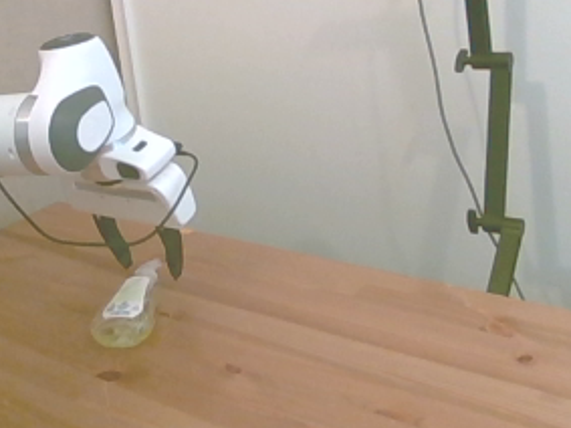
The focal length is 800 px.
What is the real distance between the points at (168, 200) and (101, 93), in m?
0.154
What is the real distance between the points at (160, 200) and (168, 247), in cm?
8.3
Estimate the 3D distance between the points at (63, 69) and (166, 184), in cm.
18.4
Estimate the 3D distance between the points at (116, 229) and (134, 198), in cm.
10.1
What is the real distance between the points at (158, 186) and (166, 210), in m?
0.041
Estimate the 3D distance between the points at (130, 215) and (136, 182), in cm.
7.4
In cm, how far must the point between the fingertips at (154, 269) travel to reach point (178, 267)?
5.2
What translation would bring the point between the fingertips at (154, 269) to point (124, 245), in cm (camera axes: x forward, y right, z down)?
1.1, -4.2, -3.1
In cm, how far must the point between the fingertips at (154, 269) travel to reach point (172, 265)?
5.6
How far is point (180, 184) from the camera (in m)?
0.967
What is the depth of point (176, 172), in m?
0.968
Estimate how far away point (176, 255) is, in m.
1.036
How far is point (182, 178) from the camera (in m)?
0.971
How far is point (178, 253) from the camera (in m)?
1.039
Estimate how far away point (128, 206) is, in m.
1.014
